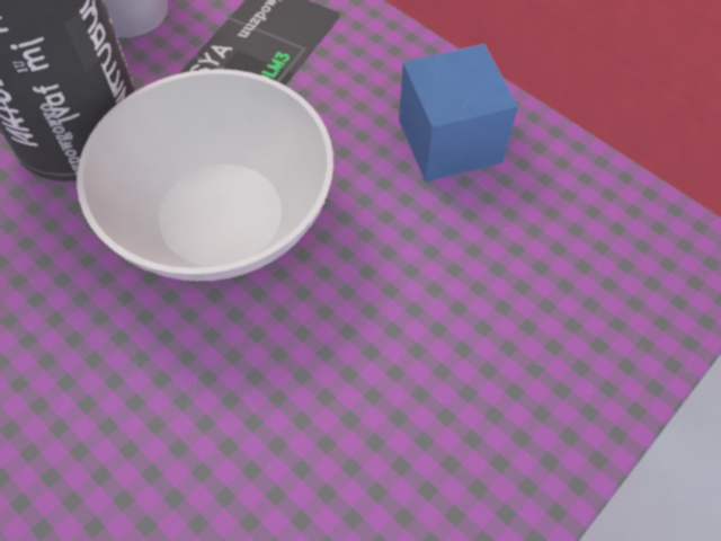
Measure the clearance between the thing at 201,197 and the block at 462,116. 47 mm
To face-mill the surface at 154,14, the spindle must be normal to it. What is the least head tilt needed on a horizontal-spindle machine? 12°
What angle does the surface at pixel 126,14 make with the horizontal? 80°
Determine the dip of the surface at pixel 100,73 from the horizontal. 90°
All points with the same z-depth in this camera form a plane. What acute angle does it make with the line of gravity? 60°
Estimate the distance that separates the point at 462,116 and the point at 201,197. 126 mm
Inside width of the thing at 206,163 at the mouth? 101 mm
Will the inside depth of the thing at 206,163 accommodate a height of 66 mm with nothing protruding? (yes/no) no
